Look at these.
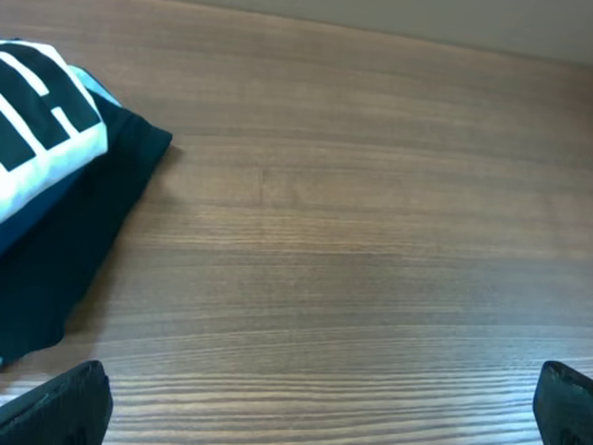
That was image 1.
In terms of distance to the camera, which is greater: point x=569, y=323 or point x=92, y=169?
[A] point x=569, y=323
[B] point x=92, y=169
A
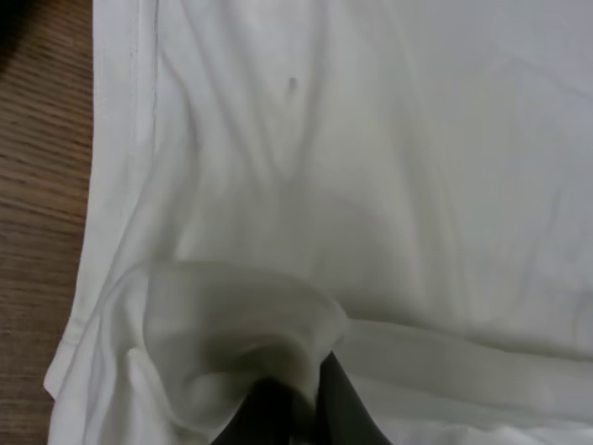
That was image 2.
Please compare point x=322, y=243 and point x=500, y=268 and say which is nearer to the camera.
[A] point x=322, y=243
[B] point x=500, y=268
A
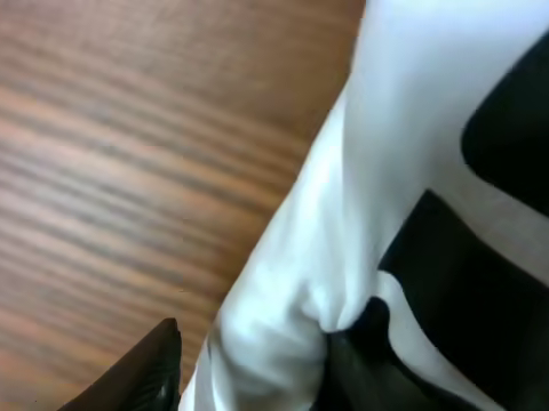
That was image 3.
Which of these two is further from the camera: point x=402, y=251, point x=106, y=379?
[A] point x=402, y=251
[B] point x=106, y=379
A
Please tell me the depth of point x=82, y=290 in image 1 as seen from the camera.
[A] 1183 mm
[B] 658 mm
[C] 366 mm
C
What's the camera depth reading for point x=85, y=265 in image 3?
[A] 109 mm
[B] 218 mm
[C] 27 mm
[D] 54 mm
A
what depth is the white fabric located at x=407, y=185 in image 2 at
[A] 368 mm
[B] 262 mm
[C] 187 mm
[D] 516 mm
C
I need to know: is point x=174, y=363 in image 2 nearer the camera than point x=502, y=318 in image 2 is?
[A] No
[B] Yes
B
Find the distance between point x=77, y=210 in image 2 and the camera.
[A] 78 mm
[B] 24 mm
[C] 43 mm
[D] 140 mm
D
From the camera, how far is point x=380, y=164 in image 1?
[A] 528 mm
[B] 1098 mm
A
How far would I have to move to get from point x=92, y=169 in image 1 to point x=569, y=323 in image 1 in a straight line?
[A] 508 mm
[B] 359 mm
A
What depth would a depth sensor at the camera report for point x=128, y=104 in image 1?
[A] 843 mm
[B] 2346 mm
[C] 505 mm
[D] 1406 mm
C
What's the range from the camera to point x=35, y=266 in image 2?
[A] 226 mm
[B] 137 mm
B
